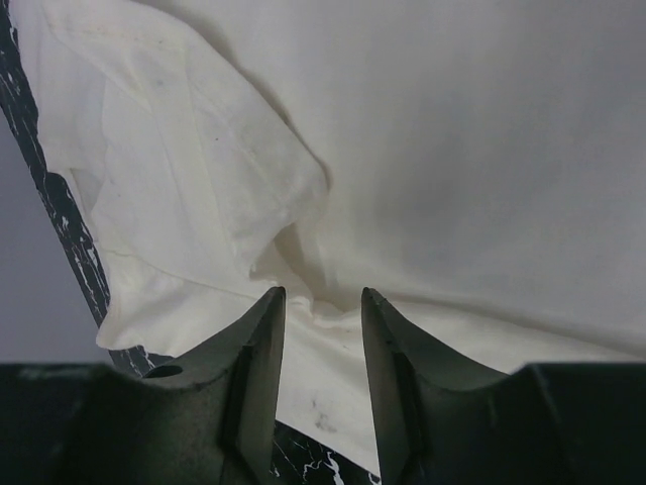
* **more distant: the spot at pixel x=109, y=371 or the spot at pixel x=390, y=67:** spot at pixel x=390, y=67
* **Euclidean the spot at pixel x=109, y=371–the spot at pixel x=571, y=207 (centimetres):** 12.5
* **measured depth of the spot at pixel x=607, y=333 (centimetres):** 12.4
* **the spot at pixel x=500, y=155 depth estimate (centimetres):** 12.3
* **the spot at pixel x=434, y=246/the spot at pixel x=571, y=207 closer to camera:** spot at pixel x=571, y=207
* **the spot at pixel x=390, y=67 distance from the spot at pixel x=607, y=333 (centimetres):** 11.2
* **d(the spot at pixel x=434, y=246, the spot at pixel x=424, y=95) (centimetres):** 5.4
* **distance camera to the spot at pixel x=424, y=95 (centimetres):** 13.1
